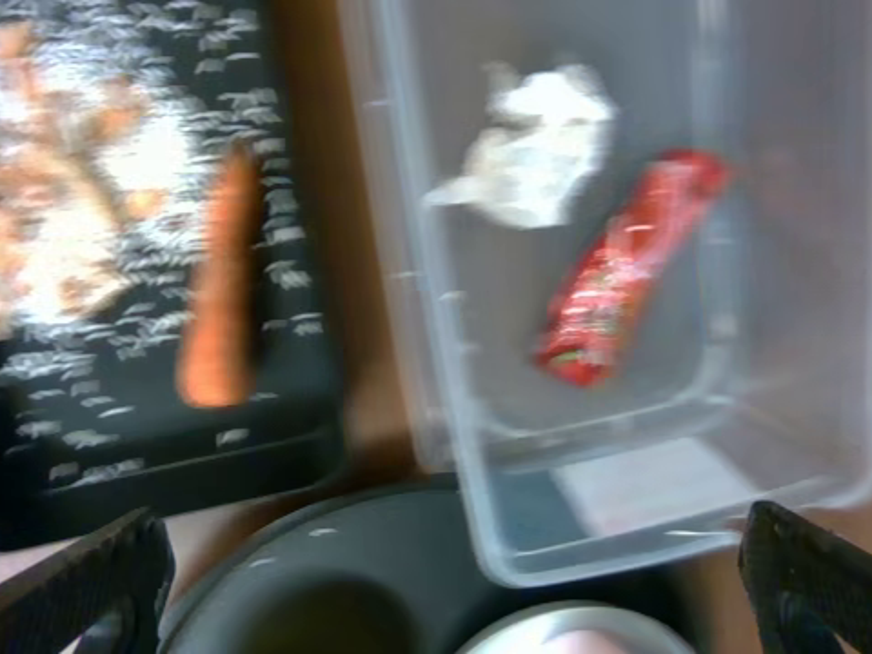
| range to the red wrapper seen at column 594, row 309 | 31.2 cm |
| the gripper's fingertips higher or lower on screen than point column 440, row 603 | higher |
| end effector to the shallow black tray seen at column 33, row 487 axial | 15.9 cm |
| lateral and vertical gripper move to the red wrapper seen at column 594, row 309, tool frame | 7.1 cm right and 5.6 cm down |
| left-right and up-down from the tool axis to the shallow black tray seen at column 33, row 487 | 21.7 cm left and 13.1 cm down |
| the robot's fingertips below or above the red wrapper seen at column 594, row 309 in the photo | below |
